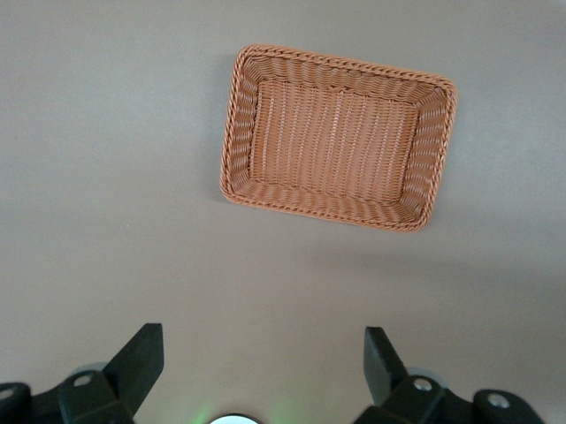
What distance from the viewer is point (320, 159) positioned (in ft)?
1.96

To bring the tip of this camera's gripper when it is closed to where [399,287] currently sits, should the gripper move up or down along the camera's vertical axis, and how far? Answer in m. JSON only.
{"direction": "down", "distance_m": 0.072}

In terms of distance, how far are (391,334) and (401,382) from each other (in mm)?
596

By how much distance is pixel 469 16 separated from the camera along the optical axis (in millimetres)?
553

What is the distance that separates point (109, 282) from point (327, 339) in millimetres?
432

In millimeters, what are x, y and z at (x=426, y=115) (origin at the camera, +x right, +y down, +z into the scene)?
(232, -166, 562)

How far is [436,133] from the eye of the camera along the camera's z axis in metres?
0.54

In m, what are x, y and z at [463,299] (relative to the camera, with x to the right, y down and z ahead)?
(0.336, 0.159, 0.643)

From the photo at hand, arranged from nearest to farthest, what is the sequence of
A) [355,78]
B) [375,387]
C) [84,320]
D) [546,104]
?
[375,387], [355,78], [546,104], [84,320]

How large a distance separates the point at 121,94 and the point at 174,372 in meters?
0.53

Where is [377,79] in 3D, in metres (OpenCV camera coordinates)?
(0.142, -0.213, 0.531)

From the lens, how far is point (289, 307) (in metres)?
0.65

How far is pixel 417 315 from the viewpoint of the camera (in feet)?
2.13

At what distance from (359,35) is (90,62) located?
17.85 inches

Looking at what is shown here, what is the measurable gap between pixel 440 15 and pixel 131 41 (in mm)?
512

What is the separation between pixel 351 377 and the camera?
676 mm

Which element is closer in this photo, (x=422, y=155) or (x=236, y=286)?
(x=422, y=155)

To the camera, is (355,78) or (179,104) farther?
(179,104)

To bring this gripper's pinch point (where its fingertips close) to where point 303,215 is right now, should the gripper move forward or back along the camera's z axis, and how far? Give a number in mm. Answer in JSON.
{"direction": "forward", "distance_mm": 394}

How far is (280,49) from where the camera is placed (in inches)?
20.09

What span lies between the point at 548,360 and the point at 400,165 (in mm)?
490

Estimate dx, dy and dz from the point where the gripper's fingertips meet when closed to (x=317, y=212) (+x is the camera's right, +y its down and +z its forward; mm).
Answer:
(62, -68, 392)

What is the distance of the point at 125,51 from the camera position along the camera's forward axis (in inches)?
22.48

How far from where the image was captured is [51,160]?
0.61m

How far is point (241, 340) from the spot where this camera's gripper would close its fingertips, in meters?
0.54

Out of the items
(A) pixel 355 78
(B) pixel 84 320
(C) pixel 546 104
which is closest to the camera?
(A) pixel 355 78

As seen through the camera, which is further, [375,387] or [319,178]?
[319,178]
